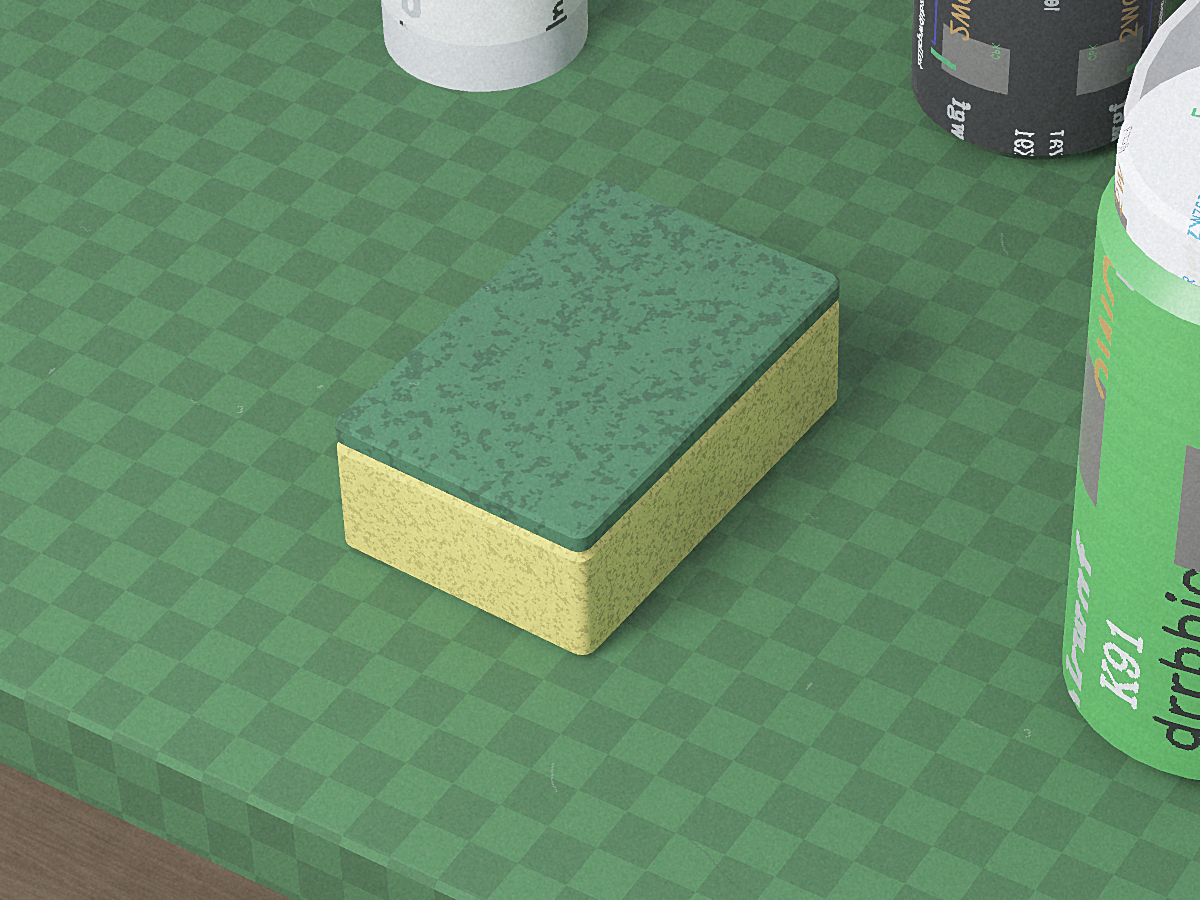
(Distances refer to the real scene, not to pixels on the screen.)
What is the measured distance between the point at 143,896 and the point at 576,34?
0.875 m

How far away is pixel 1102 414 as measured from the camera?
30.92 inches

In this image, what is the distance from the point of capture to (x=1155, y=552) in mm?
790

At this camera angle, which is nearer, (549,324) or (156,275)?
(549,324)

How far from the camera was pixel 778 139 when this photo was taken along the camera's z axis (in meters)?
1.006

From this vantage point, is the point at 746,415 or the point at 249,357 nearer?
the point at 746,415

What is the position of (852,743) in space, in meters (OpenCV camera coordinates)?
(0.055, 0.064, 0.845)

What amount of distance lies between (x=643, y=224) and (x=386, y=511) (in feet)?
0.326

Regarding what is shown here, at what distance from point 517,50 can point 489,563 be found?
20.1cm

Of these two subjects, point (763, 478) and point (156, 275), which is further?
point (156, 275)

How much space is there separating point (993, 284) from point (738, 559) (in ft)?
0.385

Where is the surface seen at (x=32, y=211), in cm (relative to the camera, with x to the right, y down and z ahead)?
(-14.6, -6.1, 99.1)

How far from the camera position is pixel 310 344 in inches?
37.37

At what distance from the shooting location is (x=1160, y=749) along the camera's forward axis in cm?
82.5

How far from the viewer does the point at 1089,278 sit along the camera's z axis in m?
0.961

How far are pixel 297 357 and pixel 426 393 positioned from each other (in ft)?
0.258

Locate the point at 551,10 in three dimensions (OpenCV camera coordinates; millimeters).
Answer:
(-13, -115, 1015)

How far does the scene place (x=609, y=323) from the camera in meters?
0.892

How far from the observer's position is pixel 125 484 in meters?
0.913

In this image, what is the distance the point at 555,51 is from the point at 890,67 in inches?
3.51

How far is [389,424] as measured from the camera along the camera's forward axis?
868mm
